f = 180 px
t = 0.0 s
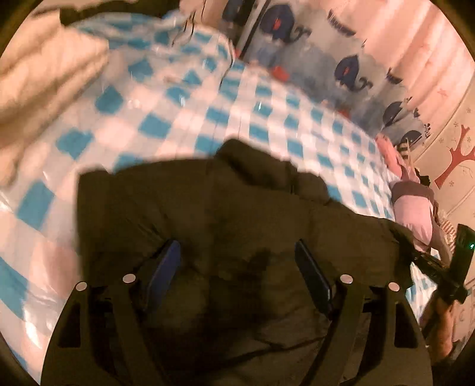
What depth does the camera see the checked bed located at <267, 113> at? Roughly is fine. 47 cm.
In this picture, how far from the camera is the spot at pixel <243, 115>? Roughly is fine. 42 cm.
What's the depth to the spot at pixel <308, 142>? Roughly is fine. 49 cm.
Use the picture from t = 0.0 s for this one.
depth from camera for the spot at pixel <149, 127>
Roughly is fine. 27 cm.
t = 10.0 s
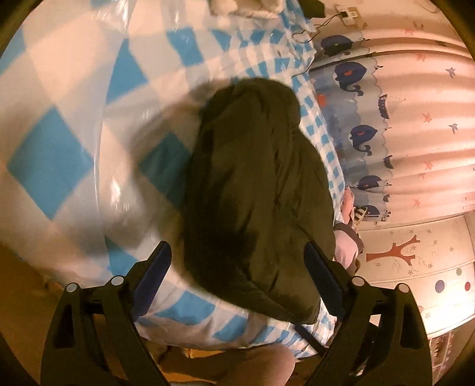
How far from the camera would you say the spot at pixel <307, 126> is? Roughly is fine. 68 cm.
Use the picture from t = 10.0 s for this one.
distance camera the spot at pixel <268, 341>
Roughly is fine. 25 cm.
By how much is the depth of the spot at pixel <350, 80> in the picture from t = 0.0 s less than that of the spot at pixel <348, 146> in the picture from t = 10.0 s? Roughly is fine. 41 cm.
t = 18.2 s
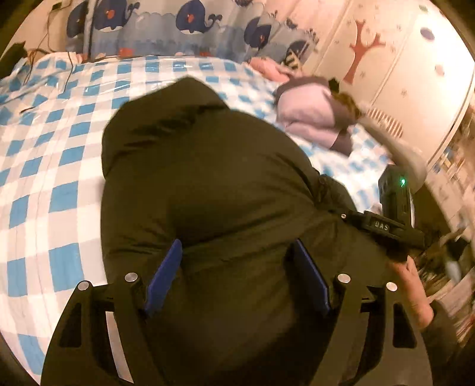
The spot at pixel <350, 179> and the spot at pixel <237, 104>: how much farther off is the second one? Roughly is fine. 9 cm.
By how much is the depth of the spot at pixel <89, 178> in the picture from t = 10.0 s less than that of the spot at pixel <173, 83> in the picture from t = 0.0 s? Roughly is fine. 27 cm.
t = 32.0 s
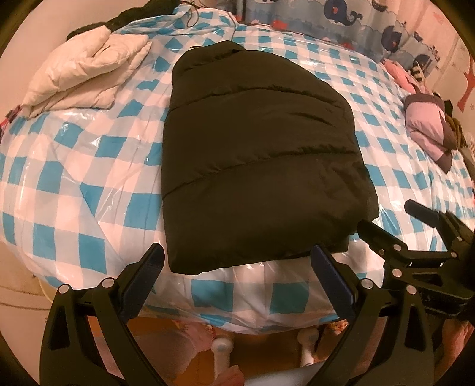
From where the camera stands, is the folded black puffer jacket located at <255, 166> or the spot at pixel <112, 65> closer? The folded black puffer jacket located at <255, 166>.
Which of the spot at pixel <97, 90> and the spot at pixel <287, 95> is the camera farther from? The spot at pixel <97, 90>.
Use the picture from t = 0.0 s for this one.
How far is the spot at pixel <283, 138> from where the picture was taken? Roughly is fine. 44 cm.
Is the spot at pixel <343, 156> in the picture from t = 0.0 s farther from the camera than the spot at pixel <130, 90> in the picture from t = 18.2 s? Yes.
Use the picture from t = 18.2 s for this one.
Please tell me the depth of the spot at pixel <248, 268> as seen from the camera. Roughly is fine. 10 cm.
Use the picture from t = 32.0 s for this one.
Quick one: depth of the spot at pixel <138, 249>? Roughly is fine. 22 cm.
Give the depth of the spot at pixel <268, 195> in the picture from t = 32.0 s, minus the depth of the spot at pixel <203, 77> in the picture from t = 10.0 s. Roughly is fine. -3 cm.
